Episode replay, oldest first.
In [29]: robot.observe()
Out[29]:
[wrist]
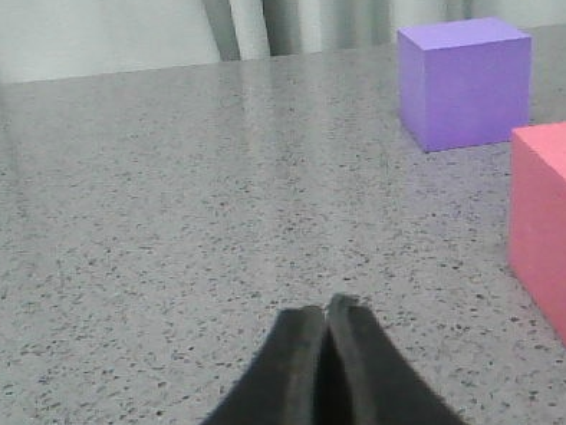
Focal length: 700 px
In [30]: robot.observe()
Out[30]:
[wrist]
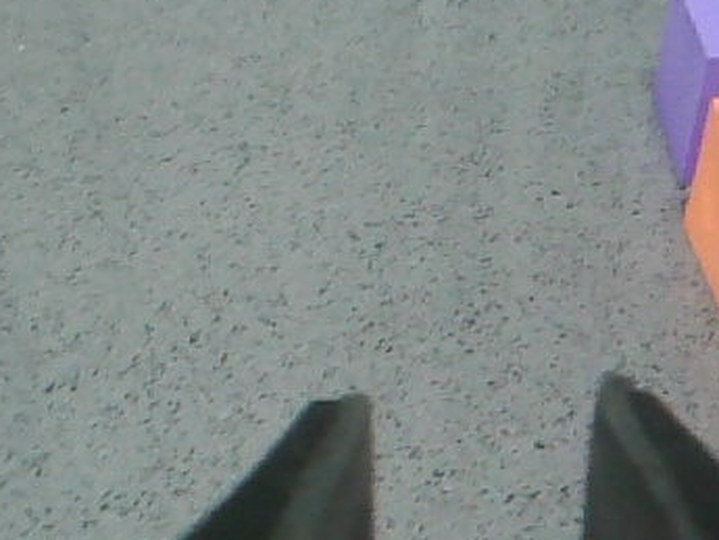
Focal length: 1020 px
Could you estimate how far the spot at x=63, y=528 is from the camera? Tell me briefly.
About 29.6 centimeters.

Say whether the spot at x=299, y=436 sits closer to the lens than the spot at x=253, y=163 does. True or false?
True

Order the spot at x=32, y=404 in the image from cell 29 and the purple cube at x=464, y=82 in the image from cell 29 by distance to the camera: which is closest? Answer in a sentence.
The spot at x=32, y=404 in the image from cell 29 is nearer the lens.

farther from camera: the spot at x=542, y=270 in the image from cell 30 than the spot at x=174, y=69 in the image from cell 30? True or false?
False

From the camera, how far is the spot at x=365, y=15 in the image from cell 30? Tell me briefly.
48.4 centimeters.

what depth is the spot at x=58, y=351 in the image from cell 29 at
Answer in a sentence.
That's 26.6 centimeters.

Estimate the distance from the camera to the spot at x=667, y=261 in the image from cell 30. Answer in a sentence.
It's roughly 35.7 centimeters from the lens.

